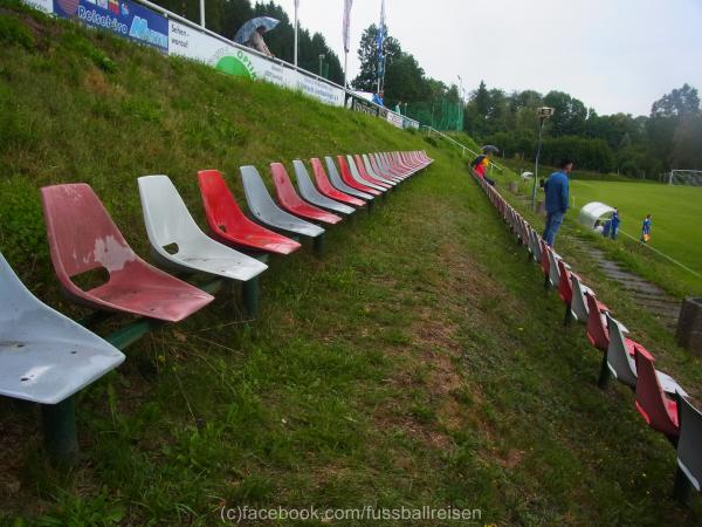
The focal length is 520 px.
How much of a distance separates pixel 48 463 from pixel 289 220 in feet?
8.73

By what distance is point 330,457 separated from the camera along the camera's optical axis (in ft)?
6.77

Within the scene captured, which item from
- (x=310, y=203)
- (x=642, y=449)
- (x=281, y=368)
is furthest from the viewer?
(x=310, y=203)

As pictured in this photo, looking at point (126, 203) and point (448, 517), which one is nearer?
point (448, 517)

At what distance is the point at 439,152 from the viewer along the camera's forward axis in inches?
977

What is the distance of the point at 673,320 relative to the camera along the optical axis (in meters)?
7.45

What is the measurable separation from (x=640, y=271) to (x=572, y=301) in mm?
6937

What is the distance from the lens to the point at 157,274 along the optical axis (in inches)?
98.2

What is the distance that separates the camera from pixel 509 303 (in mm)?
5121

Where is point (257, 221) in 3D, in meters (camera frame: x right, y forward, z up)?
(-0.72, 4.05, 0.32)

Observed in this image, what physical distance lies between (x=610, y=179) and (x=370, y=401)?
8482cm

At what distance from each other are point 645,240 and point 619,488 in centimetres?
2057

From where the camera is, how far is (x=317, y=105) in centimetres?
1127

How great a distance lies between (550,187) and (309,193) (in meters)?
4.93

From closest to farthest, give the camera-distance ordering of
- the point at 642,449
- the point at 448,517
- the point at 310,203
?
the point at 448,517
the point at 642,449
the point at 310,203

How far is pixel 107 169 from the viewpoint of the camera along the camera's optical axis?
364 cm

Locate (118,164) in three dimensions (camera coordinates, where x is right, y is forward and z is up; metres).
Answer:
(-1.69, 3.80, 0.72)

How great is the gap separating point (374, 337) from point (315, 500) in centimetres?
146

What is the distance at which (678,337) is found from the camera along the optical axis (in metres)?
6.14

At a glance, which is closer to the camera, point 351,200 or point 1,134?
point 1,134

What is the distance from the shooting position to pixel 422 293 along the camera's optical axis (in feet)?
13.9

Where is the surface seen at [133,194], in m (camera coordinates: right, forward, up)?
(-1.46, 3.52, 0.46)

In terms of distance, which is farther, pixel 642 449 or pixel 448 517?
pixel 642 449
